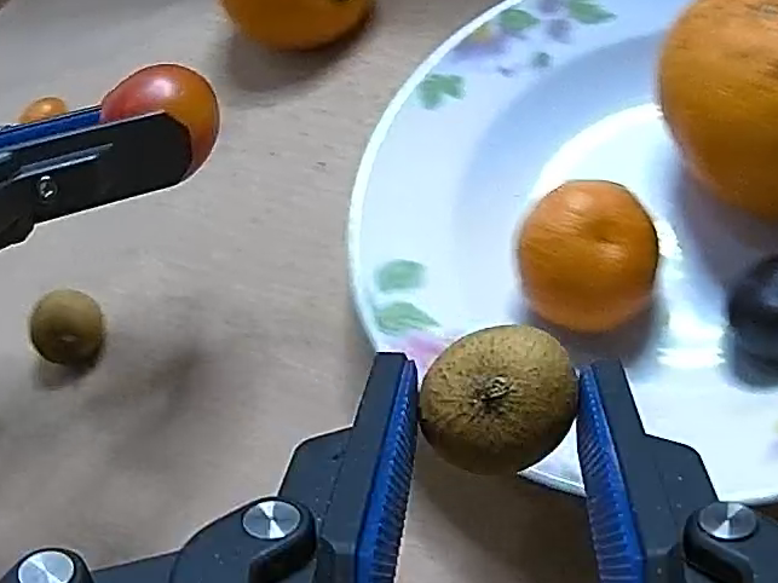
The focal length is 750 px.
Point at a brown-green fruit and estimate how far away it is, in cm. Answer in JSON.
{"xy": [499, 396], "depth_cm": 11.7}
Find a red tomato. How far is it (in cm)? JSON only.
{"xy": [156, 90], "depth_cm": 17.6}
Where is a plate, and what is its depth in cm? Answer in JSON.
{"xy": [540, 94], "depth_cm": 23.7}
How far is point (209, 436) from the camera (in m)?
0.20
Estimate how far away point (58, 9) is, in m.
0.42
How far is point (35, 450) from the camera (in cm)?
21.2
